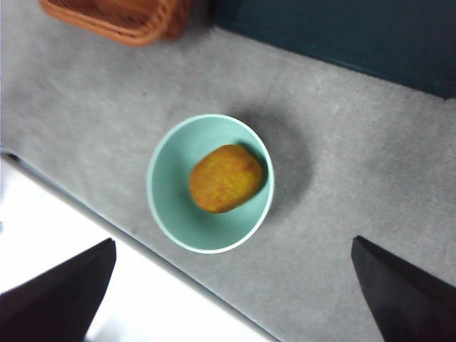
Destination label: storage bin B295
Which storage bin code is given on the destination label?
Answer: The destination label gives the storage bin code B295.
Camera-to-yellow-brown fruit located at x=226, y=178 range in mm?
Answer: 279 mm
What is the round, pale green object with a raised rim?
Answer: It appears to be a shallow bowl or dish.
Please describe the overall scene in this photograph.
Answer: The photograph looks down on a grey, speckled surface where a pale green round container holds a brownish-orange lump. Part of an orange-brown container and a dark flat object are visible along the top edge. A bright white area fills the lower left, and dark gripper parts appear at the lower left and right.
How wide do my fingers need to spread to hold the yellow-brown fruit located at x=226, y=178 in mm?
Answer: 68 mm
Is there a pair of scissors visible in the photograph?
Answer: No, there is not.
